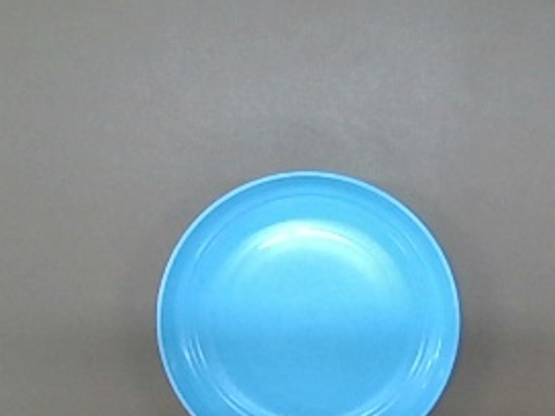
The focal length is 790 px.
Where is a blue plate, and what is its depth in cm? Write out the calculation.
Pixel: (309, 310)
Edge pixels: (158, 321), (458, 321)
Span in the image = 458 − 158 = 300 px
True span ≈ 19.6 cm
Distance from the camera = focal length × true span ÷ span in the image = 790 × 19.6 ÷ 300 = 51.6 cm
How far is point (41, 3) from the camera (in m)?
0.521
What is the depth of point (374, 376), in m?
0.535
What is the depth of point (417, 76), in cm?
52.2
